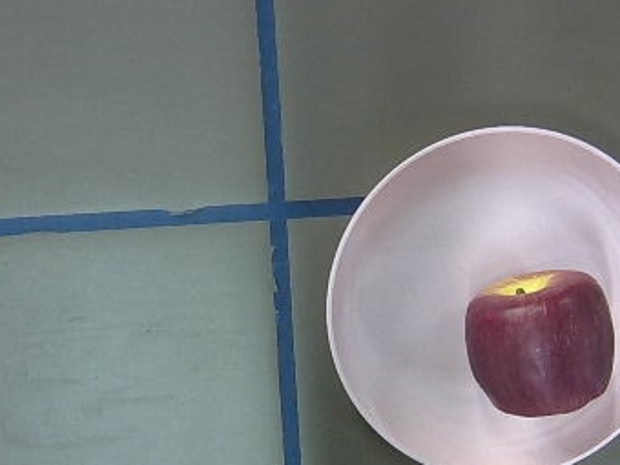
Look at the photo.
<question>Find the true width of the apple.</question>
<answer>0.073 m</answer>
